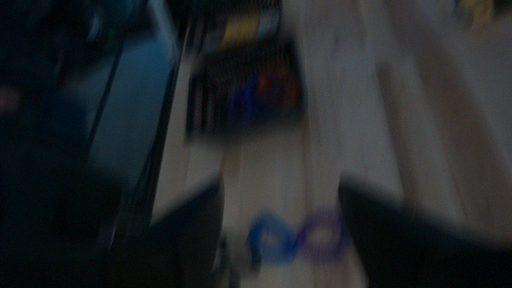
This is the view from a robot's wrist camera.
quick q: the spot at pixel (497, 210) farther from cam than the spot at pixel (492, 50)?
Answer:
No
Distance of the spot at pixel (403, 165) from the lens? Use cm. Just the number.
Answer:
27
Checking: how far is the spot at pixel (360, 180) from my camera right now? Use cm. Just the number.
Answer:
28
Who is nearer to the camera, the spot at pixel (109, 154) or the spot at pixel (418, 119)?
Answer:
spot at pixel (418, 119)
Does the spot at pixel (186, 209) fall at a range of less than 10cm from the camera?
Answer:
Yes
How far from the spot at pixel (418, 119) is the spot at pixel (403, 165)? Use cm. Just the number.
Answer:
6
